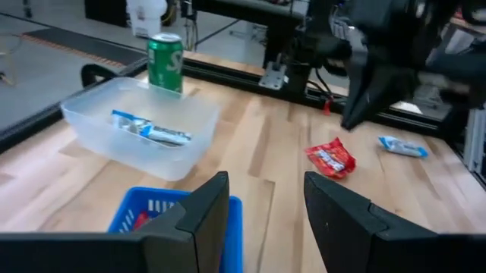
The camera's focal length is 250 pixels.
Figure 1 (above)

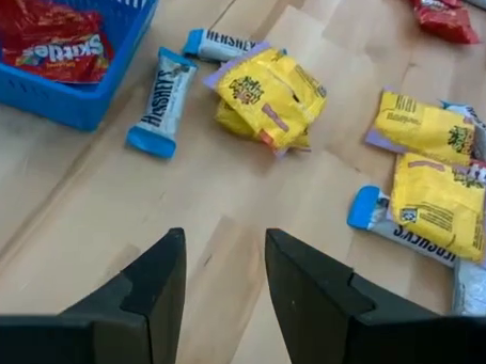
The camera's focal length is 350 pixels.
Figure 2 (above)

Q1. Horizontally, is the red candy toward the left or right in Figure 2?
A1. left

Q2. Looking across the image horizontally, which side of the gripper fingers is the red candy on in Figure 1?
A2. right

